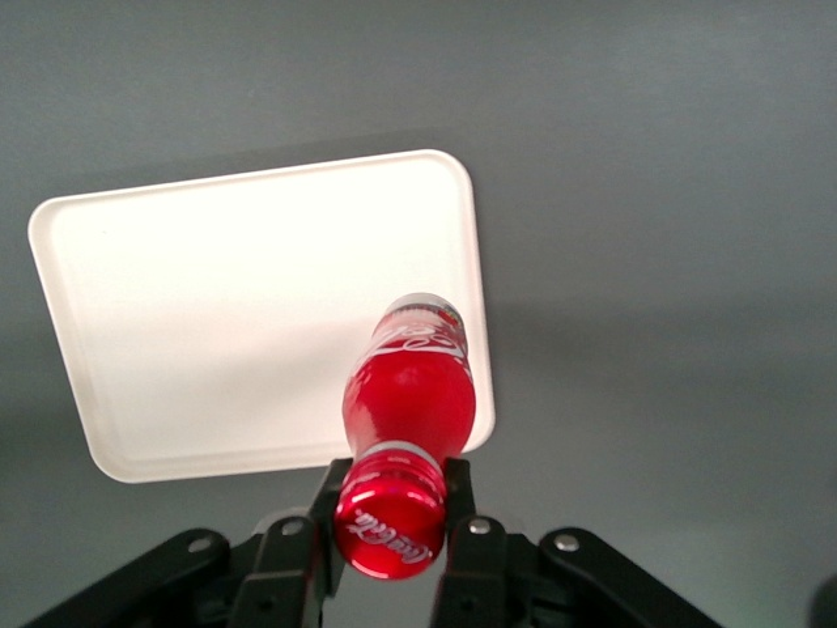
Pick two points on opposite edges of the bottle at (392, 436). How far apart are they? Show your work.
True size ≈ 4.4 cm
Endpoints: (346, 433), (467, 441)
Size in the image = sqrt((467 - 346)^2 + (441 - 433)^2) = 121 px
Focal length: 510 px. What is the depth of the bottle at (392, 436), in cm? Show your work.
Depth = focal length * true size / size in the image = 510 * 4.4 / 121 = 18.5 cm
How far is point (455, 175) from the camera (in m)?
0.422
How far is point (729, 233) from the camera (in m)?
0.432
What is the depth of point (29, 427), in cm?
47.9
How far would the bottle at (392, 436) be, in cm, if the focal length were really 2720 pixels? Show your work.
Depth = focal length * true size / size in the image = 2720 * 4.4 / 121 = 98.9 cm
